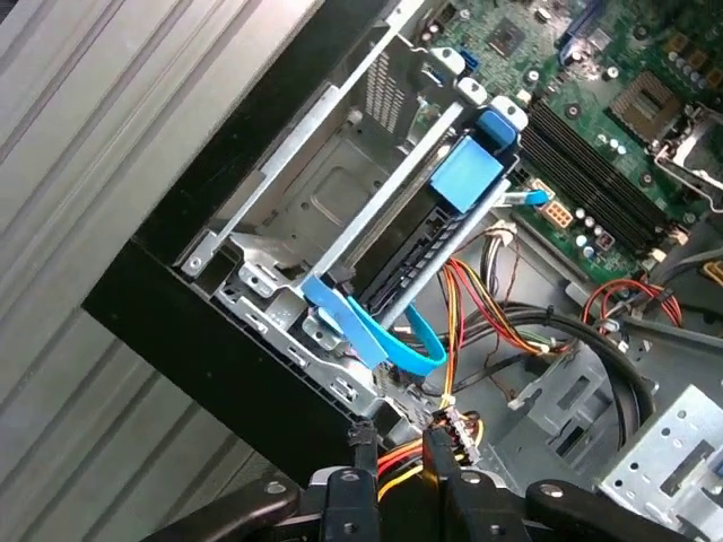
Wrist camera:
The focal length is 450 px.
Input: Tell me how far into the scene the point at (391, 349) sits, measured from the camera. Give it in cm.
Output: 15.6 centimetres
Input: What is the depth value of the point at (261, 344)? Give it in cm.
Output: 18.4 centimetres
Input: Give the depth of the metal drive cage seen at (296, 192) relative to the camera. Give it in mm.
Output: 349 millimetres
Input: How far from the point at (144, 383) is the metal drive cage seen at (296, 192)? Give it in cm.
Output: 20.0 centimetres
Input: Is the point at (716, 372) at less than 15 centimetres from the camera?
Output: no
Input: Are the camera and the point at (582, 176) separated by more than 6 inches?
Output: yes
